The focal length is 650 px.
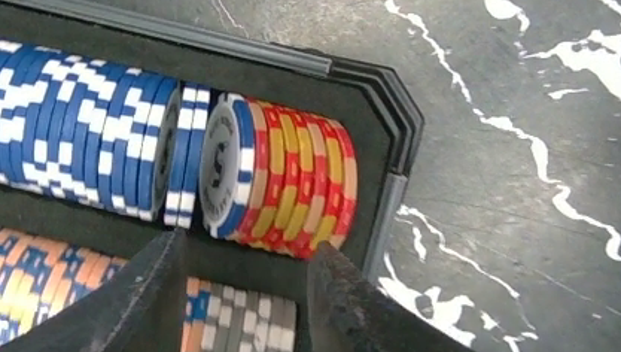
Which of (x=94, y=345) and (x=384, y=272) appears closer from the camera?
(x=94, y=345)

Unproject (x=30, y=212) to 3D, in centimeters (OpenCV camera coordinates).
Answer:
(-7.9, 1.0, 17.6)

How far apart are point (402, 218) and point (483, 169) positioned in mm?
32

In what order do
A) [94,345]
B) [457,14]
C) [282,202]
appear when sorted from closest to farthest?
1. [94,345]
2. [282,202]
3. [457,14]

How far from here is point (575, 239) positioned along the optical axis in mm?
228

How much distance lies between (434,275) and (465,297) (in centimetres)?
1.4

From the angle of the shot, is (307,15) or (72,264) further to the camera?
(307,15)

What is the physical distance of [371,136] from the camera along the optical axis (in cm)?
17.3

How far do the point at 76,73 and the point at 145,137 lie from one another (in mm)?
27

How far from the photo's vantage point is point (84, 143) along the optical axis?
0.158 meters

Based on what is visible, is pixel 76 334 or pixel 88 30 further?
pixel 88 30

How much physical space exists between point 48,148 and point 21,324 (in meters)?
0.047

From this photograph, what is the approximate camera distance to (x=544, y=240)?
22.8 centimetres

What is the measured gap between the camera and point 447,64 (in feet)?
0.720

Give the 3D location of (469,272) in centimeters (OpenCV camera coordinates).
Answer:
(5.5, 3.3, 23.0)

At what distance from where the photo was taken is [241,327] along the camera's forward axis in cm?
17.0

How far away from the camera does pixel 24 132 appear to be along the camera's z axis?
0.157 metres

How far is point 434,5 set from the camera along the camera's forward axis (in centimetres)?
21.7

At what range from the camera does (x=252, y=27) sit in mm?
219

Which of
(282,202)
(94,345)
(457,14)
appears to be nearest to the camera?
(94,345)

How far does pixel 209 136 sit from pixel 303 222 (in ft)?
0.107

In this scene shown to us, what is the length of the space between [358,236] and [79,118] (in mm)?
79

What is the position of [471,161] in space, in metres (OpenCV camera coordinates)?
(0.054, -0.005, 0.224)
